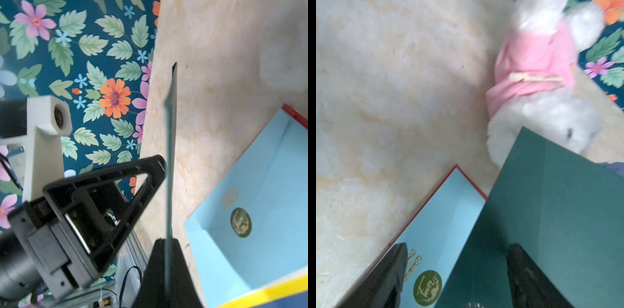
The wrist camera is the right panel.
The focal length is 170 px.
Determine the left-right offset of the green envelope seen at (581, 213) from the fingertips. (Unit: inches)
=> 3.3 in to the right
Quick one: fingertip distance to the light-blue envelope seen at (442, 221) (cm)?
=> approximately 11.5 cm
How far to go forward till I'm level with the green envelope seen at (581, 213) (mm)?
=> approximately 25 mm
